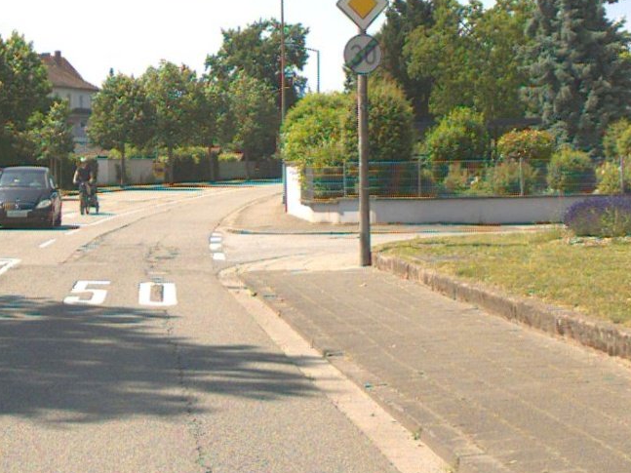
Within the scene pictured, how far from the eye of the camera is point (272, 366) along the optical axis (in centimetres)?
1320

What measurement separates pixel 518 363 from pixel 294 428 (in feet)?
9.12

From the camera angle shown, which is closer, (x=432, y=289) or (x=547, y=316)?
(x=547, y=316)

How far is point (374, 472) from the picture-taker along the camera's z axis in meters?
8.51

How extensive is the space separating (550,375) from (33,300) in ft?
31.6

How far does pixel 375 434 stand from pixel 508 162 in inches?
1272

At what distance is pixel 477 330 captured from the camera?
14870 mm

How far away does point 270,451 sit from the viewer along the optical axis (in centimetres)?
908

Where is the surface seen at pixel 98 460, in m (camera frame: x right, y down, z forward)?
(-1.18, 1.17, 8.55)

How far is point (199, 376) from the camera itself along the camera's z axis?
40.8ft

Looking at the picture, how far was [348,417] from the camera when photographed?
10522 mm

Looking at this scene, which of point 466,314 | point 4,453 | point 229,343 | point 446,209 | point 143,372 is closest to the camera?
point 4,453

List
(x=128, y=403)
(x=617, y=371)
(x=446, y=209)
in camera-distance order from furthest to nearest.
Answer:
1. (x=446, y=209)
2. (x=617, y=371)
3. (x=128, y=403)

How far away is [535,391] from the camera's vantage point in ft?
35.6

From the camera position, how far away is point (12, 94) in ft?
251

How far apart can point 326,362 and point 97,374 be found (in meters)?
2.33

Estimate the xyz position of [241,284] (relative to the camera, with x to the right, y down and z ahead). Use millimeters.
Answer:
(-1112, 686, 23746)

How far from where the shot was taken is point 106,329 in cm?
1601

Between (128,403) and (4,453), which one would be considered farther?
(128,403)

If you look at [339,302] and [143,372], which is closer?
[143,372]

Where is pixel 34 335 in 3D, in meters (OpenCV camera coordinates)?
(-2.75, 0.93, 15.32)

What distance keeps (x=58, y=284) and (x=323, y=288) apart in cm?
430

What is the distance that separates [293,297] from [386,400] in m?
8.61
